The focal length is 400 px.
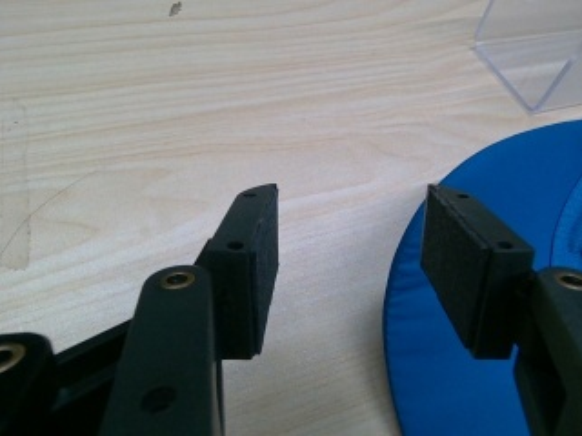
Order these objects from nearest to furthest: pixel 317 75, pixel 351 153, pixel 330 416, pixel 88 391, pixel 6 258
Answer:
pixel 88 391, pixel 330 416, pixel 6 258, pixel 351 153, pixel 317 75

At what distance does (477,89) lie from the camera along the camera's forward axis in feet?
0.713

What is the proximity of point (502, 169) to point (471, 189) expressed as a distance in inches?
0.85

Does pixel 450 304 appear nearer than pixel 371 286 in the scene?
Yes

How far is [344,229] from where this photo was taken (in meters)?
0.162

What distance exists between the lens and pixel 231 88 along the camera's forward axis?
0.671 ft

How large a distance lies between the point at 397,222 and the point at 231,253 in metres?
0.104

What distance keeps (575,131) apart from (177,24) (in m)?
0.210

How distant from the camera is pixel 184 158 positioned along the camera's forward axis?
0.178m

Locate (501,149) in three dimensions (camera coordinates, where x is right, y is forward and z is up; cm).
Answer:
(7.1, 12.8, 2.3)

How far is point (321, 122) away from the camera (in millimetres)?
195

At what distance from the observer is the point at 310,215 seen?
165mm

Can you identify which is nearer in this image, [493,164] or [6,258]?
[493,164]

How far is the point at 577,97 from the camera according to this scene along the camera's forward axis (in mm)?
204

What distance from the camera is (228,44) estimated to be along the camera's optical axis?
0.224 metres

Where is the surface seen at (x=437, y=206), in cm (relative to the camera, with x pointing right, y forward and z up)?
(3.6, 9.5, 0.3)

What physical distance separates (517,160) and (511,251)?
0.248 feet

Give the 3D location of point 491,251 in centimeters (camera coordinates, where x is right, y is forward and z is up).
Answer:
(3.8, 7.2, -0.6)

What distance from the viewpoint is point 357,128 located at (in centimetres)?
19.5

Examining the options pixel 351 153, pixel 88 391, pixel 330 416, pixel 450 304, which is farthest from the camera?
pixel 351 153

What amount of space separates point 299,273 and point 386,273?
0.112 ft
